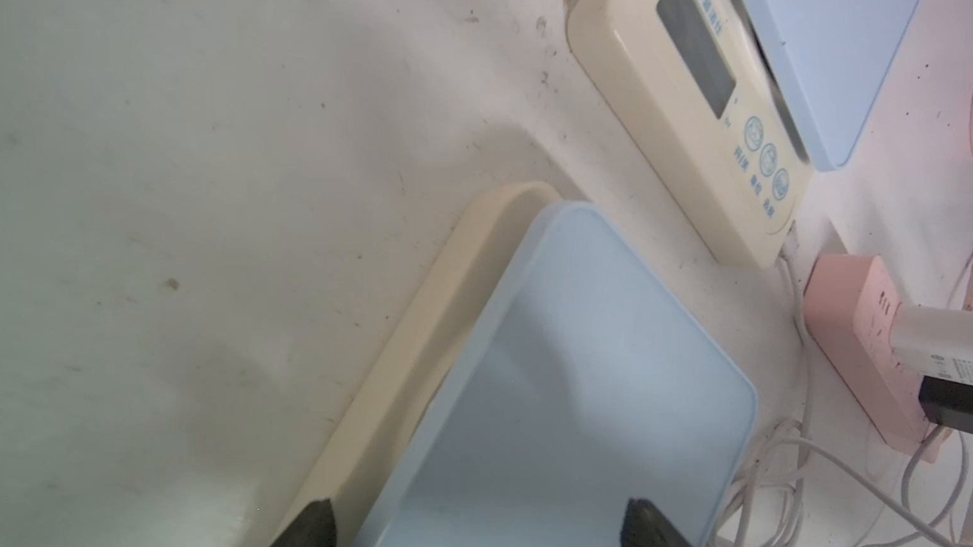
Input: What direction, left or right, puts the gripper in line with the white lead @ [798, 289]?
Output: right
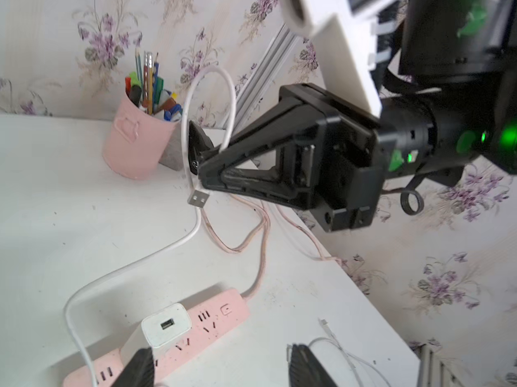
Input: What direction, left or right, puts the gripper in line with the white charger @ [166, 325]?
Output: left
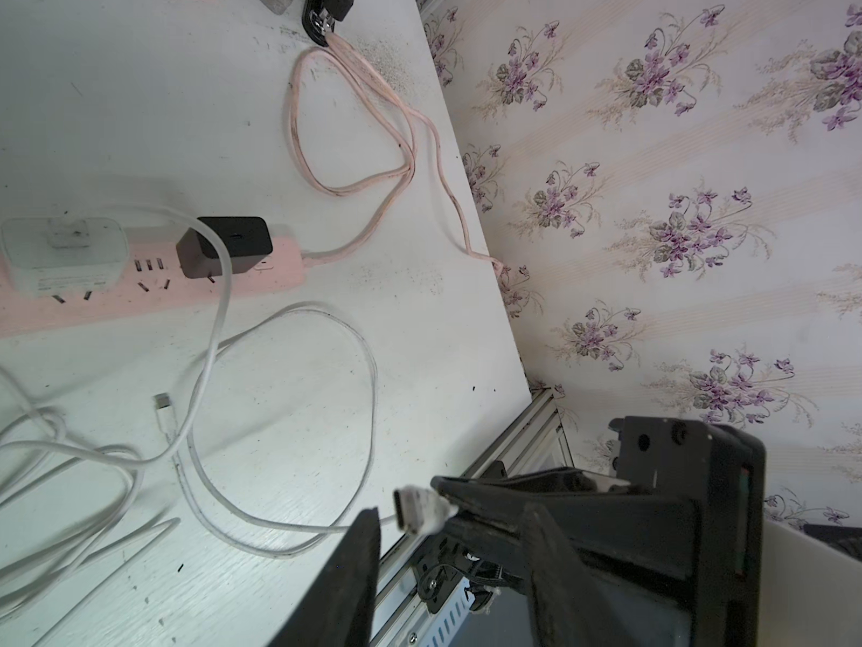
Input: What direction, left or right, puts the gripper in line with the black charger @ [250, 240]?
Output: left
